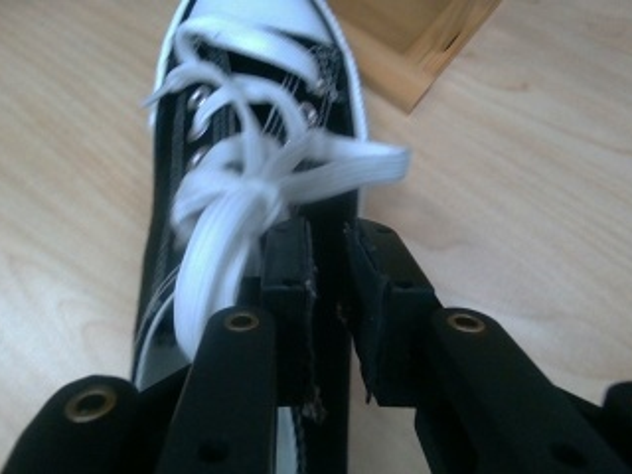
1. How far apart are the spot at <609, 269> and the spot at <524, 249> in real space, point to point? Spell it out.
Four centimetres
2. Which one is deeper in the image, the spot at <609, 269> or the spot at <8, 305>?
The spot at <609, 269>
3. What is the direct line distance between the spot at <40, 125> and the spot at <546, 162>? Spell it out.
Twenty-five centimetres
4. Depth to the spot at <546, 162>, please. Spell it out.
Twenty-two centimetres
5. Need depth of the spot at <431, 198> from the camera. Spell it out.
Twenty-one centimetres
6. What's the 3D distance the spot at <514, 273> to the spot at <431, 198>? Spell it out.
Five centimetres
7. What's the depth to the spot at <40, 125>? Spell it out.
Twenty centimetres
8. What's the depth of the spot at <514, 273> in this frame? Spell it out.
Twenty centimetres
